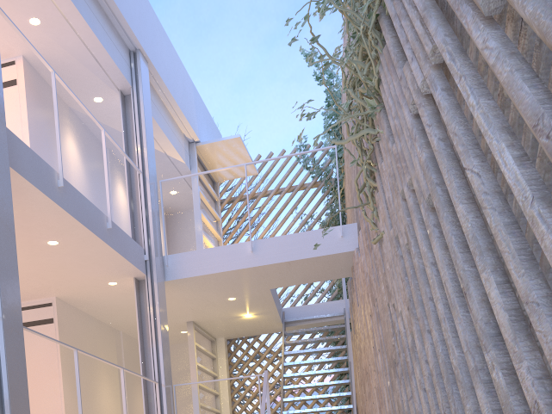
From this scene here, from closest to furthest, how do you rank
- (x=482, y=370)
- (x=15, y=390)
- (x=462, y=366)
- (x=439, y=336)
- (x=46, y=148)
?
(x=482, y=370) → (x=462, y=366) → (x=439, y=336) → (x=15, y=390) → (x=46, y=148)

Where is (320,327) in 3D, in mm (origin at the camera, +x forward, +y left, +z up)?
(6083, -385, -921)

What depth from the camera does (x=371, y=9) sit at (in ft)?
8.66

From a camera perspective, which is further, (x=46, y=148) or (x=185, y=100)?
(x=185, y=100)

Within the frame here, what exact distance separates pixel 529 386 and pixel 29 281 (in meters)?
4.23

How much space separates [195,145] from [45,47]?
1.81 meters

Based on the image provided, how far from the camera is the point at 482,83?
3.84 feet

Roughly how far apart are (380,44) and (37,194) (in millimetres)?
1788

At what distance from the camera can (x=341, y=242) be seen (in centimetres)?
472

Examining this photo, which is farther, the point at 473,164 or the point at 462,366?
the point at 462,366

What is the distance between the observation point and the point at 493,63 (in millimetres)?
1014

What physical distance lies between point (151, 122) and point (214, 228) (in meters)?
1.54

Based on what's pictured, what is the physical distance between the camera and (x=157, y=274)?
186 inches

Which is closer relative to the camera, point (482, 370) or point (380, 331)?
point (482, 370)

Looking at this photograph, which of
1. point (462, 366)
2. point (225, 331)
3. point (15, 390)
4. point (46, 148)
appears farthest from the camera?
point (225, 331)

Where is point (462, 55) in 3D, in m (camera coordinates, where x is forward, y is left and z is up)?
(1.30, -0.28, 0.20)

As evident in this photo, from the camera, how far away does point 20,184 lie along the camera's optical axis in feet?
11.3

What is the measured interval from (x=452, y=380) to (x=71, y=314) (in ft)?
13.8

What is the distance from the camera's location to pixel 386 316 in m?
2.52

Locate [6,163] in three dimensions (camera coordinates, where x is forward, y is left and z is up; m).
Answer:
(3.11, 1.07, 0.17)

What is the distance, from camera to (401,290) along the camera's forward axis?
2.04 m

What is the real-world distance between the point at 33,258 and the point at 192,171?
220 cm

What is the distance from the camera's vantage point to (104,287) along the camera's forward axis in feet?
15.9
